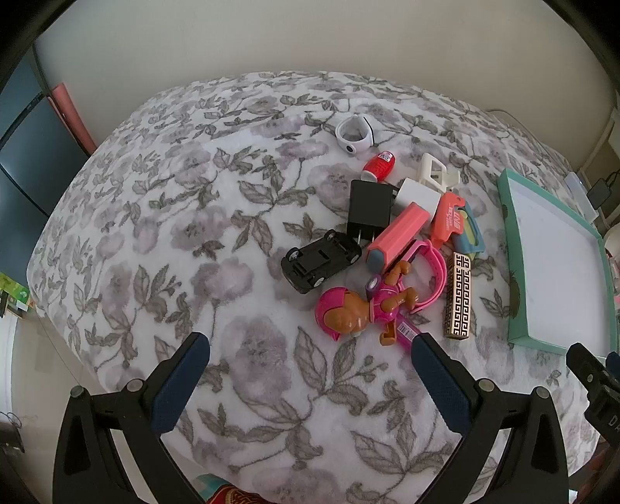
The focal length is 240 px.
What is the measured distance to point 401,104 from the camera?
33.3 cm

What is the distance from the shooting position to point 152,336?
196 millimetres

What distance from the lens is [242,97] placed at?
0.385 metres

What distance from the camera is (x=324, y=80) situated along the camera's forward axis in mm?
393

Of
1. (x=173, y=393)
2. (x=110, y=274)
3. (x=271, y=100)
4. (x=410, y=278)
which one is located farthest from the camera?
(x=271, y=100)

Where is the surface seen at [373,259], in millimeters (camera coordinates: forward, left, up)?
(189, -52, 6)

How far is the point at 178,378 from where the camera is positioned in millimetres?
72

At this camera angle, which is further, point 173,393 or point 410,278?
point 410,278

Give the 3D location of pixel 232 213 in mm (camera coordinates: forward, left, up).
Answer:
(250, 85, 59)

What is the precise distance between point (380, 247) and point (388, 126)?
24.1cm

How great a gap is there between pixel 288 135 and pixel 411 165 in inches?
6.89

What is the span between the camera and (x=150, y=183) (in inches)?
11.43

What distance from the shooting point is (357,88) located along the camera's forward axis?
0.370m

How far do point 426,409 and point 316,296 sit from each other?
0.460 feet

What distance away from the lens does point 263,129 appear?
0.977ft

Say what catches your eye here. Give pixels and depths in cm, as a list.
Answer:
- black toy car (320, 264): 18.6 cm
- pink watch strap (430, 271): 20.7 cm
- small red bottle (382, 165): 24.2 cm
- black plug adapter (370, 211): 20.6 cm
- white charger block (417, 196): 21.3 cm
- coral-pink case (397, 237): 17.8 cm

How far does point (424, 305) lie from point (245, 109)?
16.62 inches

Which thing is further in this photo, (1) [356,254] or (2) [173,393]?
(1) [356,254]
